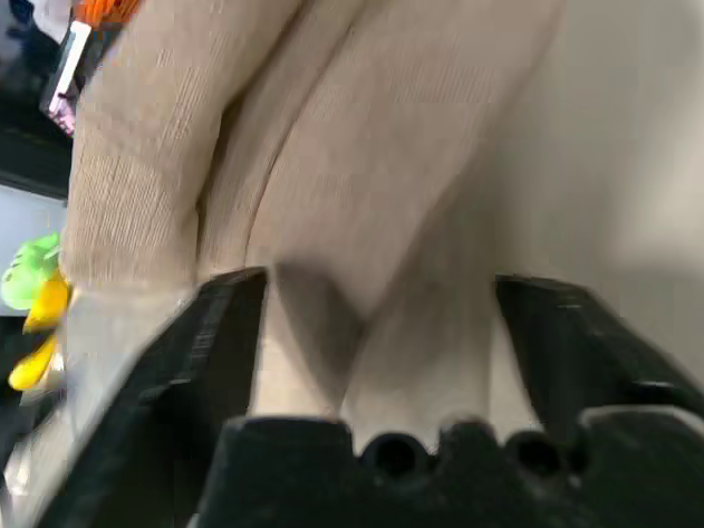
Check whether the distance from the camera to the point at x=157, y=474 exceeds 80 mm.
no
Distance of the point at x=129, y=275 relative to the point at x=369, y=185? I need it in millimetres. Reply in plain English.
It's about 68 mm.
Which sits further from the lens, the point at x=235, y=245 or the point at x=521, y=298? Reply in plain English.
The point at x=235, y=245 lies farther out.
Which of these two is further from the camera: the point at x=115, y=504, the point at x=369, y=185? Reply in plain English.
The point at x=369, y=185 is the farther one.
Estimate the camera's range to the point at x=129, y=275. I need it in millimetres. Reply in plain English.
Looks like 115 mm.
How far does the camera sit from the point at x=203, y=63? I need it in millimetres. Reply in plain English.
The camera is 96 mm from the point at x=203, y=63.
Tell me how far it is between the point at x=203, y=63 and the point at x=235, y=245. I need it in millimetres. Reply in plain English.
~45 mm
